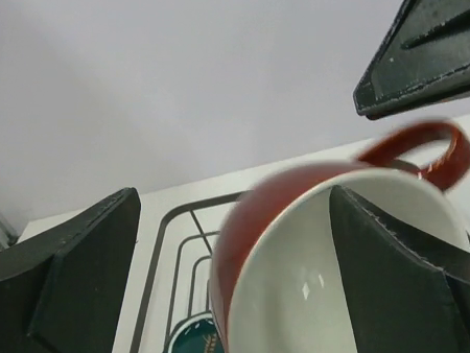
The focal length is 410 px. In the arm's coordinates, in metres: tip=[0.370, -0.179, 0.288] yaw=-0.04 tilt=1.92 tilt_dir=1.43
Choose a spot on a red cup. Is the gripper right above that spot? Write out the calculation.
Red cup: at (281, 315)
Going straight down, the gripper lands at: (247, 241)
Gap right in the picture ≈ 0.003 m
Gap up in the picture ≈ 0.006 m (measured parallel to the ground, though from here the point appears below the landing spot)
Picture right, in the arm's axes = (cos(yaw), sin(yaw)) = (cos(-0.04), sin(-0.04)) = (0.999, -0.040)
Picture up, in the arm's axes = (-sin(yaw), cos(yaw)) = (0.040, 0.999)
Move = gap right * picture right + gap up * picture up = 0.003 * (0.999, -0.040) + 0.006 * (0.040, 0.999) = (0.003, 0.006) m
New position = tip + move = (0.370, -0.179) + (0.003, 0.006) = (0.373, -0.173) m
Length of the move = sqrt(0.003^2 + 0.006^2) = 0.007 m
Lined up (within 0.02 m)? 0.007 < 0.02, so yes
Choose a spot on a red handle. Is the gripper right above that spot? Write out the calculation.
Red handle: at (444, 172)
Going straight down, the gripper lands at: (247, 241)
Gap right in the picture ≈ 0.086 m
Gap up in the picture ≈ 0.025 m
Picture right, in the arm's axes = (cos(yaw), sin(yaw)) = (cos(-0.04), sin(-0.04)) = (0.999, -0.040)
Picture up, in the arm's axes = (-sin(yaw), cos(yaw)) = (0.040, 0.999)
Move = gap right * picture right + gap up * picture up = 0.086 * (0.999, -0.040) + 0.025 * (0.040, 0.999) = (0.087, 0.022) m
New position = tip + move = (0.370, -0.179) + (0.087, 0.022) = (0.457, -0.157) m
Length of the move = sqrt(0.087^2 + 0.022^2) = 0.090 m
Lined up (within 0.02 m)? 0.090 >= 0.02, so no
